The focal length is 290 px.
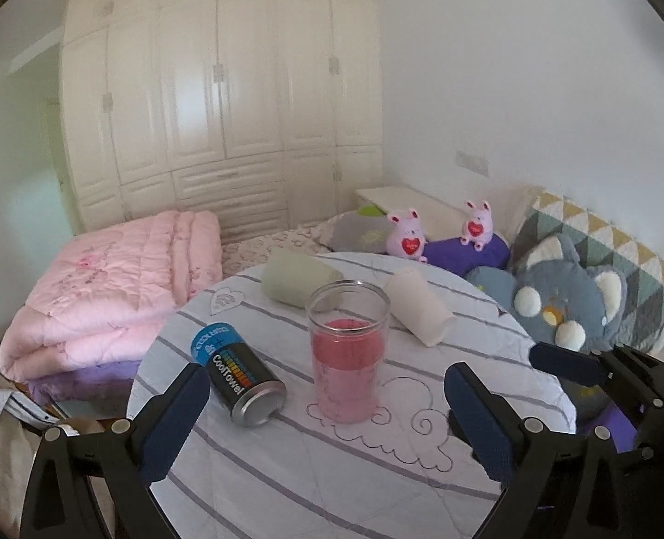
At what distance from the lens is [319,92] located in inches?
66.97

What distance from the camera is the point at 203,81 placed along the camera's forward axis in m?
1.401

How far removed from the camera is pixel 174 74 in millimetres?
1293

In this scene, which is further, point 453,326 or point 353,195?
point 353,195

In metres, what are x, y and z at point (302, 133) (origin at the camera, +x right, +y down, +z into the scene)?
(-0.199, -0.943, 1.811)

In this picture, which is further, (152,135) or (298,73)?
(298,73)

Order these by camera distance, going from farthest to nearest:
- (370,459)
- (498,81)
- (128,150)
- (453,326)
(128,150) > (498,81) > (453,326) > (370,459)

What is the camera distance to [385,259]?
1.744 feet

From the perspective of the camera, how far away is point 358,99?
1808 millimetres

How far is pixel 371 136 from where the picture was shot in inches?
77.93

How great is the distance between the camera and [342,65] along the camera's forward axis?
5.374 feet

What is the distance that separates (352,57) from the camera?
1.623 m

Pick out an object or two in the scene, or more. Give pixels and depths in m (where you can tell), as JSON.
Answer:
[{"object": "pink quilt", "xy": [114, 289], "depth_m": 0.721}, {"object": "clear cup", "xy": [346, 351]}, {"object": "pale green cup", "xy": [299, 282], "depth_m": 0.380}, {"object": "blue-black CoolTowel can", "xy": [237, 379], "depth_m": 0.233}, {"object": "white paper cup", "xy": [420, 309], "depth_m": 0.332}, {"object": "round striped table", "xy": [341, 478], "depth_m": 0.200}]

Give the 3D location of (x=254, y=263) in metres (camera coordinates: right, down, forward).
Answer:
(-0.382, -0.031, 1.370)

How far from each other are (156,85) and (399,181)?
5.954 ft

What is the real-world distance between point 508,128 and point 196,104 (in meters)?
1.773

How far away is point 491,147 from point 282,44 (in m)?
1.452

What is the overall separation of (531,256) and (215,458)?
3.107ft
